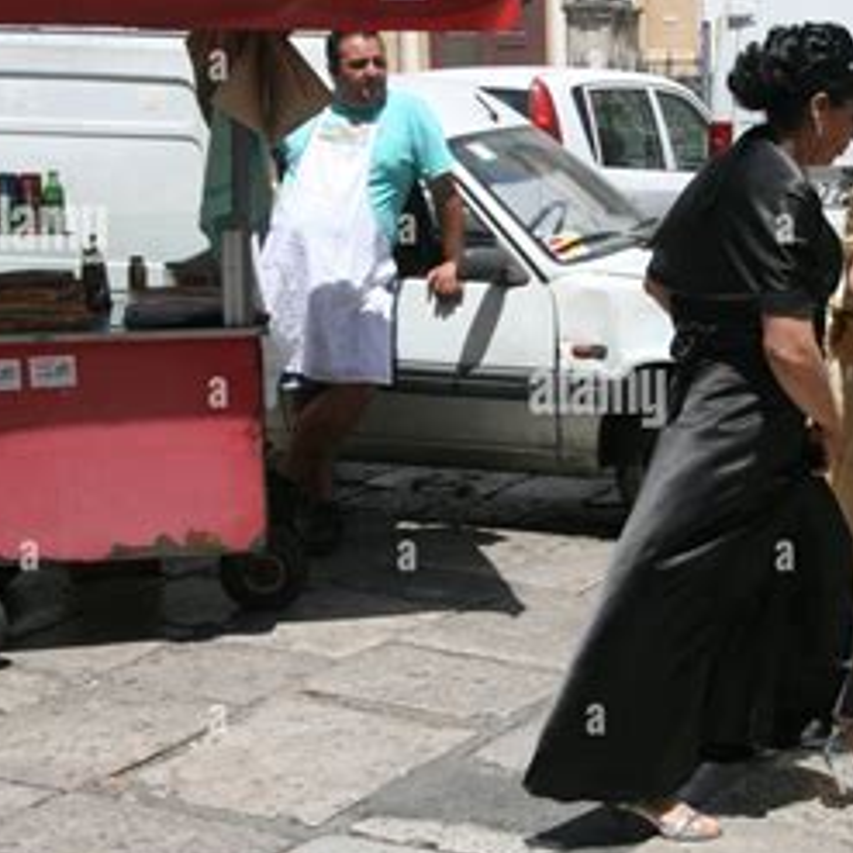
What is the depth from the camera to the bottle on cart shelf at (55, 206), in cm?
639.5
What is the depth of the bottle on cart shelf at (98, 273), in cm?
629.3
